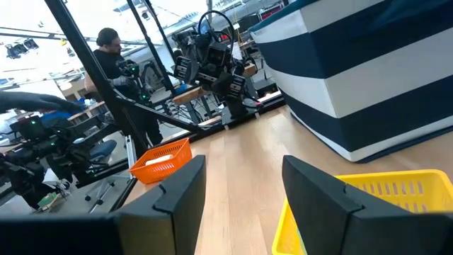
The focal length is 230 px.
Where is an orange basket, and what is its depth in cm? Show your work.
Location: (150, 173)
Opposite edges: (130, 172), (191, 153)
Apparent span = √((191 - 130)² + (172 - 153)²) = 64 px
Actual span ≈ 16.4 cm
Distance from the camera = focal length · actual span / apparent span = 230 · 16.4 / 64 = 58.9 cm
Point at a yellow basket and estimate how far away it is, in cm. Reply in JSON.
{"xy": [417, 190], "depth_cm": 23.2}
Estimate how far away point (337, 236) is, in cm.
6.4
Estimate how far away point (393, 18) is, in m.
0.27
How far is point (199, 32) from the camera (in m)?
0.61
